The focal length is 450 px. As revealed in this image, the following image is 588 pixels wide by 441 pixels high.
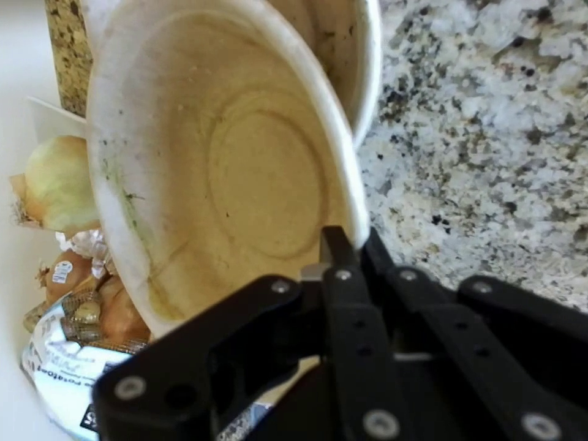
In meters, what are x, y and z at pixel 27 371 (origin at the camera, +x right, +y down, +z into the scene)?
(-0.283, 0.161, 0.463)

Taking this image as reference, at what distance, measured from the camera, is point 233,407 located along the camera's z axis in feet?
0.34

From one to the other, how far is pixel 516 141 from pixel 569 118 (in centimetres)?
2.7

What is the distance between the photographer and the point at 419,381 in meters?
0.09

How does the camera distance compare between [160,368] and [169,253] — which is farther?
[169,253]

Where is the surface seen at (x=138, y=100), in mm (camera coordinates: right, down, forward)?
(-77, -59, 218)

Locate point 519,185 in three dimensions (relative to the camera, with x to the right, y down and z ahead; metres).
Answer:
(0.134, -0.021, 0.274)

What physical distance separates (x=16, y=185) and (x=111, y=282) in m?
0.15

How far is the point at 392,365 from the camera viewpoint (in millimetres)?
85

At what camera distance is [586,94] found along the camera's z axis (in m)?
0.24

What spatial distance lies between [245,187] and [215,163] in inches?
0.84

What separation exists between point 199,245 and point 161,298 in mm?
36

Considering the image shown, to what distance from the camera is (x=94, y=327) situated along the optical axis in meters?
0.45

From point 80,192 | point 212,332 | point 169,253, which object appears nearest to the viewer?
point 212,332

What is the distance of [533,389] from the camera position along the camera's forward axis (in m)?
0.08

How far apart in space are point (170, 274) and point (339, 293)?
15.3 centimetres

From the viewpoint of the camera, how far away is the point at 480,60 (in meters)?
0.25

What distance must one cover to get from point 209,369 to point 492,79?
22.9 centimetres

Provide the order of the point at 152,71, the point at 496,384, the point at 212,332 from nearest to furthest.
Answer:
the point at 496,384 < the point at 212,332 < the point at 152,71

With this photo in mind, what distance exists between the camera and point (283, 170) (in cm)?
21.6

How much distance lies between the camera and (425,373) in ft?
0.30

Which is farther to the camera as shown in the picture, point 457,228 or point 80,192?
point 80,192

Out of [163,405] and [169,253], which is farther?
[169,253]
